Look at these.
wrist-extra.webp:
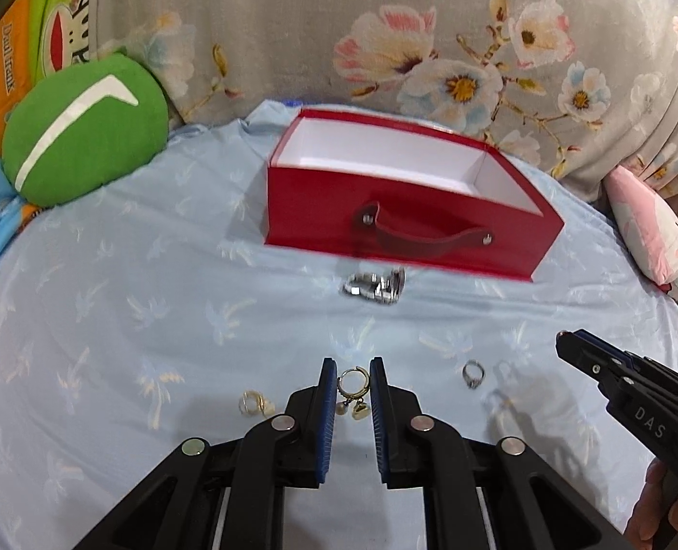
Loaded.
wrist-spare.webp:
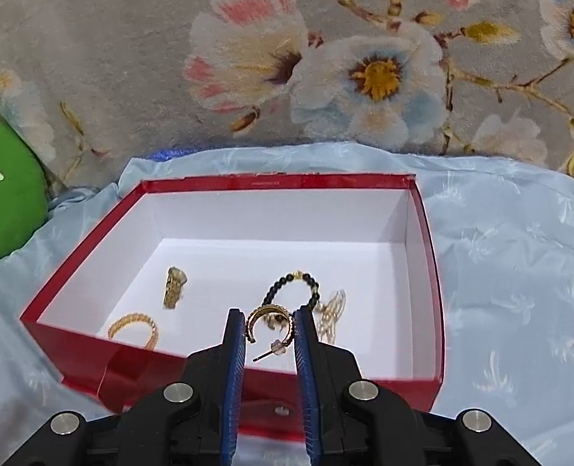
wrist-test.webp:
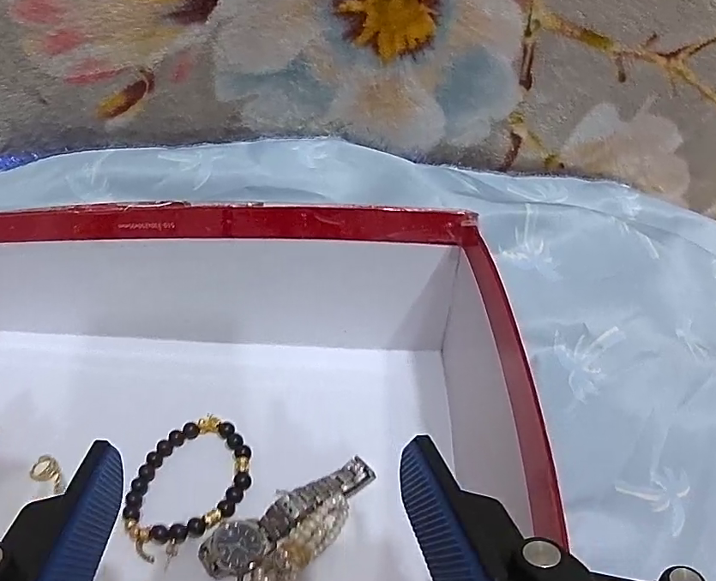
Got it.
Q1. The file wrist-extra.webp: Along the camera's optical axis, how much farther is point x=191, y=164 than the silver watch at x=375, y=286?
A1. 14.4cm.

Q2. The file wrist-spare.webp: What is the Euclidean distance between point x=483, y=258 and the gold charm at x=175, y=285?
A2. 34.2cm.

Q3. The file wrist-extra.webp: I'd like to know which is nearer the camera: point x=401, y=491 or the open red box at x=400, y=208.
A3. Point x=401, y=491.

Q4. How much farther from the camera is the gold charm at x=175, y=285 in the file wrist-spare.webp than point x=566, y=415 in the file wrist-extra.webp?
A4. 20.8cm.

